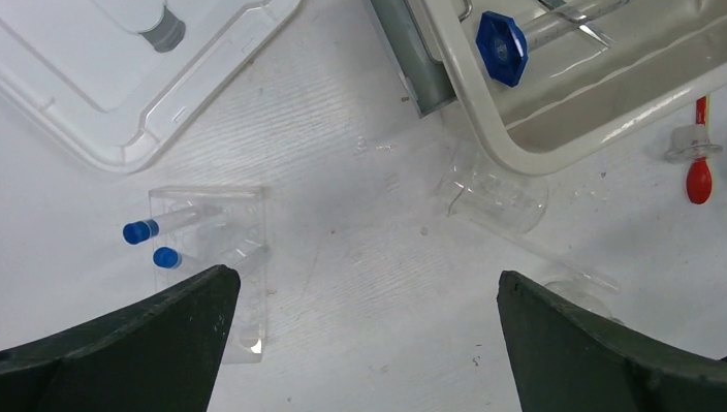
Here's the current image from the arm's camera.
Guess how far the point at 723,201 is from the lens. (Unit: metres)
0.397 m
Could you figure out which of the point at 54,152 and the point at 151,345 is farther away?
The point at 54,152
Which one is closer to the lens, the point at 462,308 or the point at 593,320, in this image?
The point at 593,320
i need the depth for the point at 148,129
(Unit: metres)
0.344 m
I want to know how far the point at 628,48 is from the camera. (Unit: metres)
0.372 m
